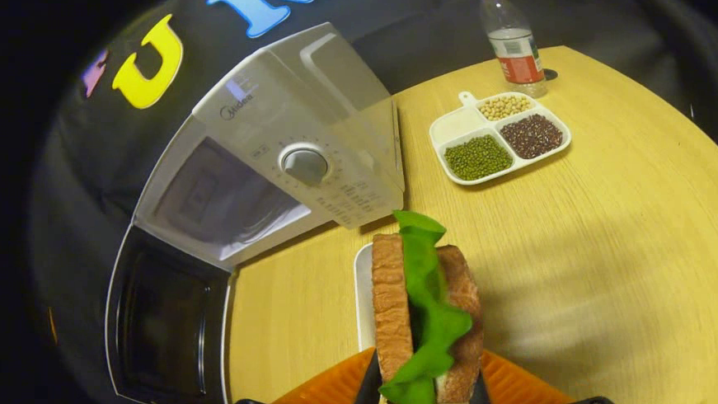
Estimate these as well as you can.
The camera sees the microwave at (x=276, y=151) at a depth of 0.222 meters.
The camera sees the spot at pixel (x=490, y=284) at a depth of 0.198 meters.
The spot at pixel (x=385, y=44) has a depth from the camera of 0.474 meters.
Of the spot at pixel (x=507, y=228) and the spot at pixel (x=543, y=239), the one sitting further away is the spot at pixel (x=507, y=228).
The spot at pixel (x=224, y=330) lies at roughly 0.413 meters from the camera.
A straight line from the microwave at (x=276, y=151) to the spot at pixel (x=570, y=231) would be 0.273 meters long.
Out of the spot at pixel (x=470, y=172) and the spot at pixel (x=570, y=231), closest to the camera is the spot at pixel (x=570, y=231).
